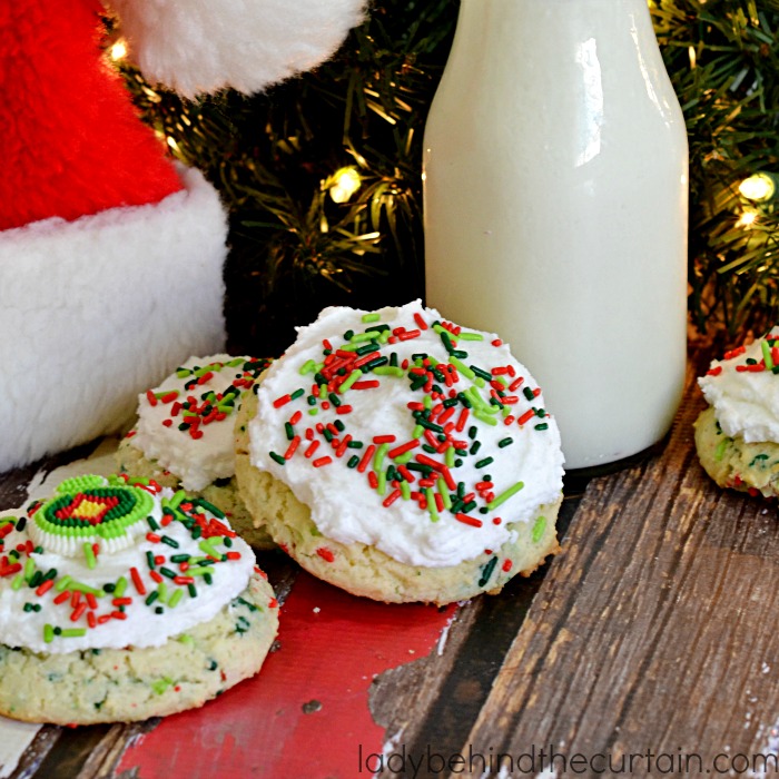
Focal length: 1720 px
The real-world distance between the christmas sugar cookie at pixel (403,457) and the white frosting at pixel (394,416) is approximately 1.2 cm.
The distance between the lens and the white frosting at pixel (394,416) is 37.8 cm.
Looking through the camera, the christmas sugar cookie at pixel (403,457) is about 37.0 cm away.
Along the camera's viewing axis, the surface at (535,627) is 37.3 cm out.
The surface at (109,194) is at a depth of 41.7 cm.
